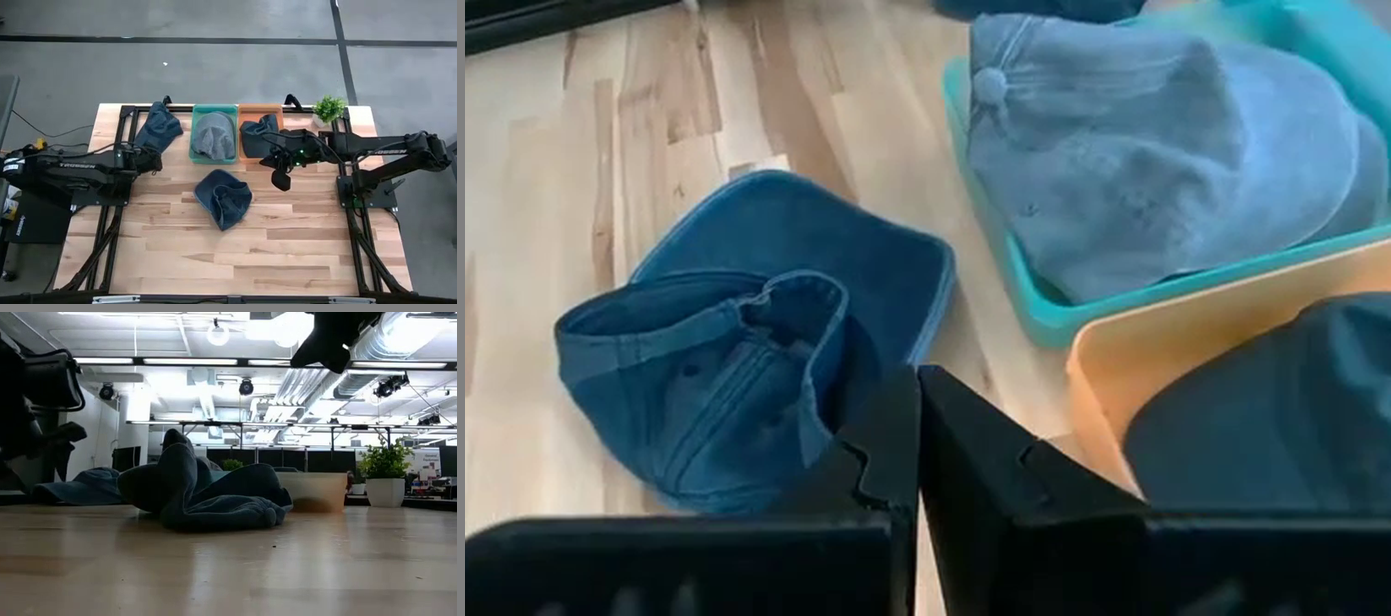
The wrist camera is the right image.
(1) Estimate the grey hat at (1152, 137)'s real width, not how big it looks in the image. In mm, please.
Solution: ~120 millimetres
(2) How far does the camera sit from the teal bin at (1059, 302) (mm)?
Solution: ~313 millimetres
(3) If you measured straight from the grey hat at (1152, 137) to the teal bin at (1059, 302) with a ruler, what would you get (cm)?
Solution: ~9.4 centimetres
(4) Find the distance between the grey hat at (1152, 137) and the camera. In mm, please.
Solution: ~294 millimetres
